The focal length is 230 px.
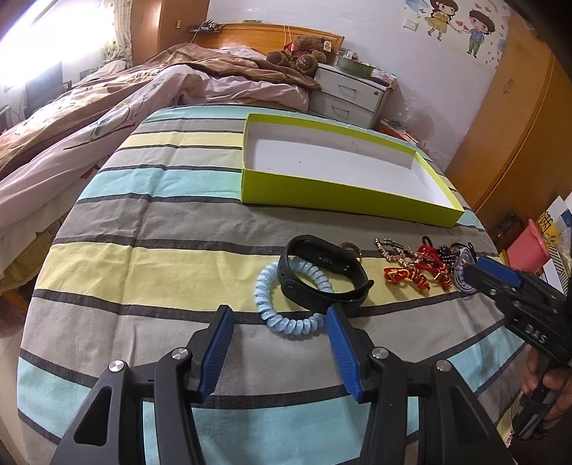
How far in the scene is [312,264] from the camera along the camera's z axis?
0.529ft

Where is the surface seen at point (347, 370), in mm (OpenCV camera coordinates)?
(25, 54, 75)

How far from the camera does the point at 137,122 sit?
0.429 meters

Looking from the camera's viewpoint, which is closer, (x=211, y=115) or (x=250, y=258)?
(x=250, y=258)

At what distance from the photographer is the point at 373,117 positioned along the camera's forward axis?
3.490ft

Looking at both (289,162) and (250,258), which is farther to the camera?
(289,162)

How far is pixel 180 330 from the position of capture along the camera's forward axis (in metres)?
0.111

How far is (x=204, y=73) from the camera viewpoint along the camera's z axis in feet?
2.178

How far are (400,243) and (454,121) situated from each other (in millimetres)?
1618

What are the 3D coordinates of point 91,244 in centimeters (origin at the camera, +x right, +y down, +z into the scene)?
(-15.1, 0.6, 12.6)

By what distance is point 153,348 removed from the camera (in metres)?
0.099

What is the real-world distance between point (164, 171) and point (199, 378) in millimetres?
206

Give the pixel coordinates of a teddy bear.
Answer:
(303, 54)

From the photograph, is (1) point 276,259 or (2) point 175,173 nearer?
(1) point 276,259

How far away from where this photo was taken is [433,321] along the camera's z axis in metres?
0.149

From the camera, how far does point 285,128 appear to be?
0.943 ft

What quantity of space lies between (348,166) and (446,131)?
153.9cm

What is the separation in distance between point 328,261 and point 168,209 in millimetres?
135
